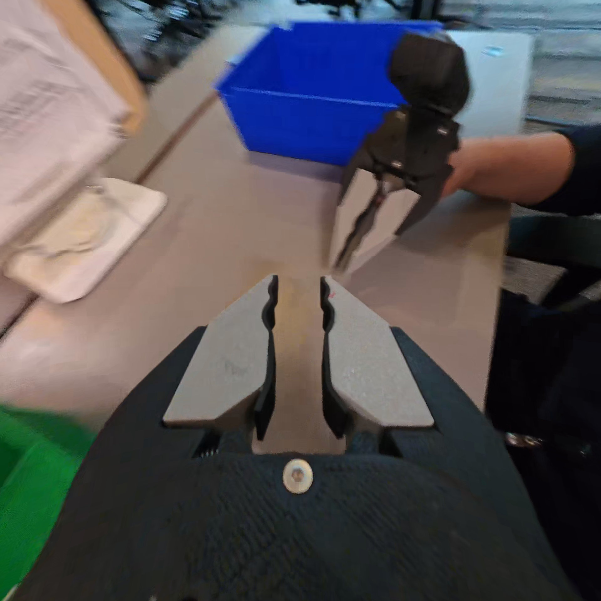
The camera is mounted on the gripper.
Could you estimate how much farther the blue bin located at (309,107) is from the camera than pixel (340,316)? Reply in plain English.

240 mm more distance.

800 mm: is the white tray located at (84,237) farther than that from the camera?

no

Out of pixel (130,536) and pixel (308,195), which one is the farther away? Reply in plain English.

Pixel (308,195) is further.

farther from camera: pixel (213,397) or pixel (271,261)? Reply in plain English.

The farther one is pixel (271,261).

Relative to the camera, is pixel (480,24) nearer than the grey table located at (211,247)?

no

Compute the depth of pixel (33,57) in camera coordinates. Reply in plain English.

The camera is 250 mm from pixel (33,57).

